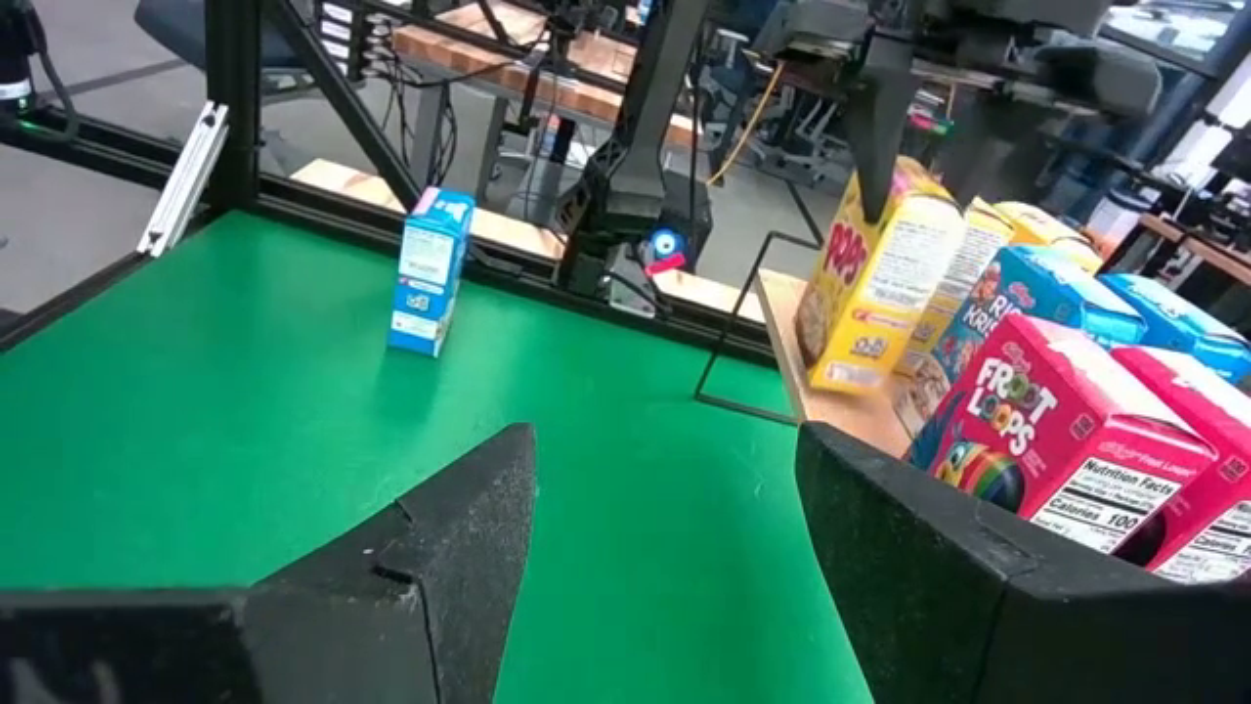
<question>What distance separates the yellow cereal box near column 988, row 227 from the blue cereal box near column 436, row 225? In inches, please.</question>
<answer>Roughly 14.9 inches.</answer>
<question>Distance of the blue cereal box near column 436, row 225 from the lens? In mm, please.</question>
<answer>Roughly 481 millimeters.</answer>
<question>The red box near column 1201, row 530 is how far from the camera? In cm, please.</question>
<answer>I'd say 22.0 centimeters.</answer>
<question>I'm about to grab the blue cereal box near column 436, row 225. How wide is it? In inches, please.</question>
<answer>About 1.8 inches, judging by the image.</answer>
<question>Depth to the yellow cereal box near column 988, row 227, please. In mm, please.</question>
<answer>It's 394 millimeters away.</answer>
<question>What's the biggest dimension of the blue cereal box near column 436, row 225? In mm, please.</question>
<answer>That's around 132 millimeters.</answer>
